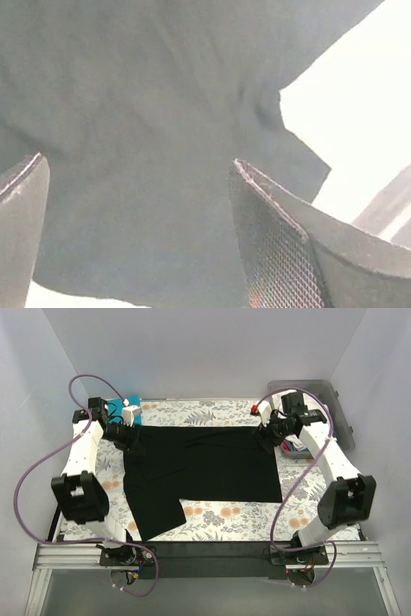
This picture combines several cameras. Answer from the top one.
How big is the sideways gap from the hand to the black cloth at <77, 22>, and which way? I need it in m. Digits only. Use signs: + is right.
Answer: -0.038
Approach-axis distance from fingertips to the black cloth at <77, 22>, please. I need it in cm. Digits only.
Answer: 15.4
